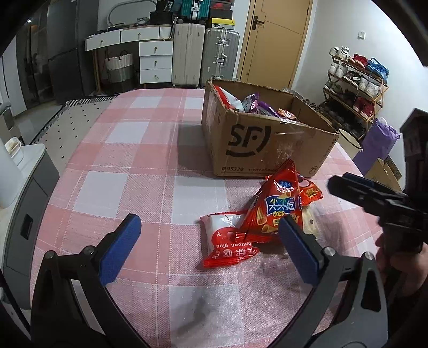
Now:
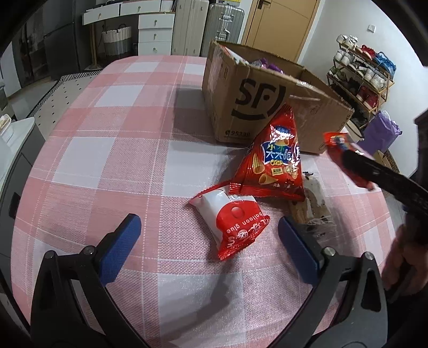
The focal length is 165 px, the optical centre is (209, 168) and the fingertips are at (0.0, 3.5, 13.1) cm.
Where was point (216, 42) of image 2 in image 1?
[211, 83]
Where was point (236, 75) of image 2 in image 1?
[227, 122]
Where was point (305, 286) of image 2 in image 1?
[298, 296]
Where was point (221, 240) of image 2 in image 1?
[220, 257]
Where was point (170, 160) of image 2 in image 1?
[176, 194]
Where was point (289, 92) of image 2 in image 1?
[274, 130]
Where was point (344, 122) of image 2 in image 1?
[331, 146]
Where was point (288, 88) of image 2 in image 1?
[273, 127]
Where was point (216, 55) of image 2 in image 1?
[211, 98]
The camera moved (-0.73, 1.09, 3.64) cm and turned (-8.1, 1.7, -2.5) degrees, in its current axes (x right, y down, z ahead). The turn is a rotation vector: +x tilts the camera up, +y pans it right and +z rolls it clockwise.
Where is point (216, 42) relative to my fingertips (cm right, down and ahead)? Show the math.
Same point in image 1: (211, 83)
Lens distortion: too large to triangulate
Depth by eye ≈ 19.8 cm
Right of the camera ≈ 1.1 cm
Down from the camera ≈ -19.2 cm
From the fingertips = (right, down, depth) − fingertips = (1.1, -19.2, 19.8) − (0.0, 3.5, 13.1) = (1.1, -22.7, 6.7) cm
Between the fingers? no
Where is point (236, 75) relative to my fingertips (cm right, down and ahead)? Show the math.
Same point in image 1: (227, 122)
Lens distortion: too large to triangulate
Depth by eye ≈ 13.6 cm
Right of the camera ≈ 2.5 cm
Down from the camera ≈ -8.8 cm
From the fingertips = (right, down, depth) − fingertips = (2.5, -8.8, 13.6) − (0.0, 3.5, 13.1) = (2.5, -12.3, 0.5) cm
Between the fingers? no
